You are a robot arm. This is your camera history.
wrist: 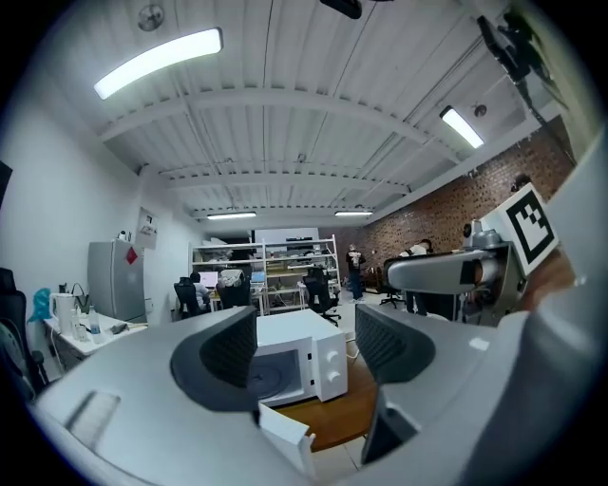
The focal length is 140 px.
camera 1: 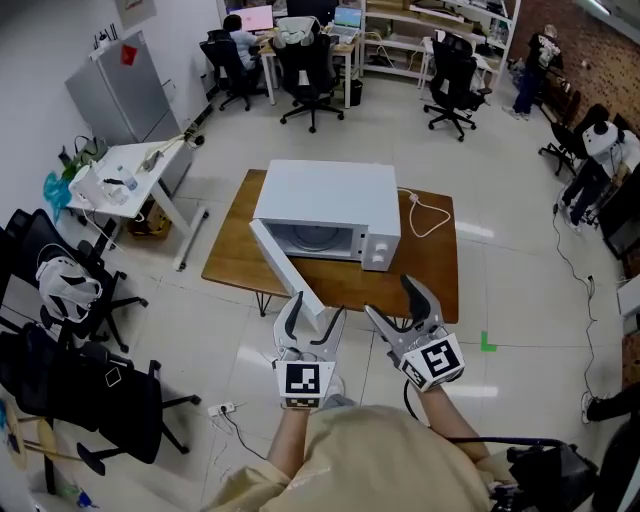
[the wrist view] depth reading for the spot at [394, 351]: 5.0 cm
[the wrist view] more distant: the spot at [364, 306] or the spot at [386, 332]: the spot at [364, 306]
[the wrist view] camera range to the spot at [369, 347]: 6.9 cm
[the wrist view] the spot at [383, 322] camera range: 6.1 cm
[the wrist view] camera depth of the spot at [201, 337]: 4.3 cm
